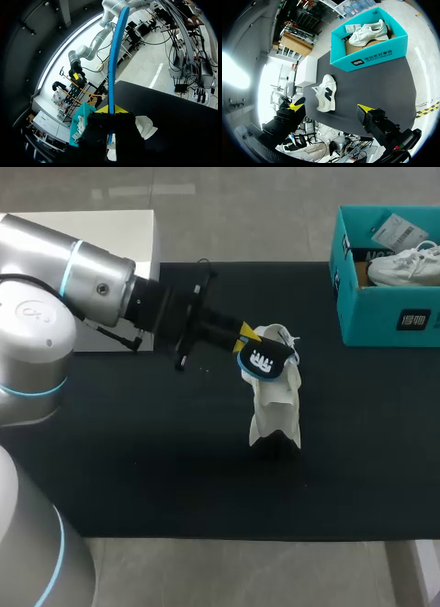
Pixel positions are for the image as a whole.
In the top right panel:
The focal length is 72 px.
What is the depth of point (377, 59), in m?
0.29
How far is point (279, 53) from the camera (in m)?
3.89
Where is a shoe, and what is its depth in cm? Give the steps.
Pixel: (325, 93)
Endpoints: (315, 96), (336, 91)
Size in pixels = sqrt((336 - 315)**2 + (96 - 91)**2) = 22 px
Actual size ~ 15.3 cm
Distance from the camera = focal length * actual size / size in pixels = 72 * 15.3 / 22 = 50.1 cm
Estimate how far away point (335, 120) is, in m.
0.47
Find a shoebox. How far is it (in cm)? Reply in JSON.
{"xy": [371, 59], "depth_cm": 29.7}
